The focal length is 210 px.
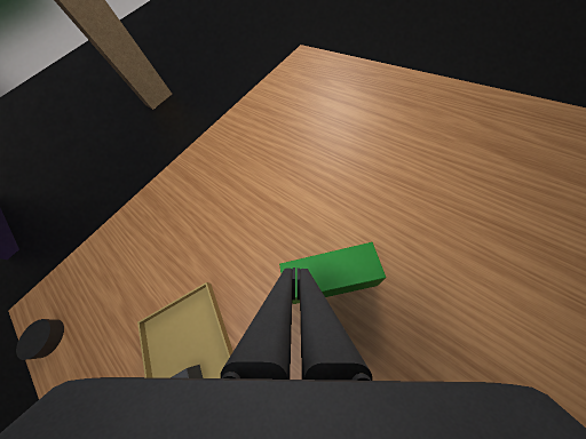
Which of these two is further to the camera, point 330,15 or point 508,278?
point 330,15

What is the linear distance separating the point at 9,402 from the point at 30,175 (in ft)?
5.603

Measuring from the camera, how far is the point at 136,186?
1506 millimetres

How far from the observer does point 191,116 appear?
175.4 centimetres

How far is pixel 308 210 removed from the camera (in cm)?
30.9

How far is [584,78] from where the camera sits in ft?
4.016

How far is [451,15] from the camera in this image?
5.603ft

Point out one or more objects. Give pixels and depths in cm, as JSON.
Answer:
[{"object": "tray", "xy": [185, 336], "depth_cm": 26.1}, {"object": "cap", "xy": [40, 338], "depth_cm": 27.9}, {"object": "block", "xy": [341, 270], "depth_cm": 21.4}]

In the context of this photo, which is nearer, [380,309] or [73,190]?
[380,309]

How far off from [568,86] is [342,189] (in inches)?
74.43

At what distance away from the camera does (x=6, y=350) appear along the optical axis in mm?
1140

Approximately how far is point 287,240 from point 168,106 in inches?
85.32

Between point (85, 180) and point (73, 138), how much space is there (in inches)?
25.05

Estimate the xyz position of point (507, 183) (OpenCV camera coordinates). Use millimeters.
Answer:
(275, -46, 274)

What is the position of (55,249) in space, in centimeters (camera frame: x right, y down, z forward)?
(-154.0, 19.7, 138.8)

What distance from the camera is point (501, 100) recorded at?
1.089ft

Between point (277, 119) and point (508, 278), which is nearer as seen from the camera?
point (508, 278)

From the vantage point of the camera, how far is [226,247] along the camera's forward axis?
1.008 ft
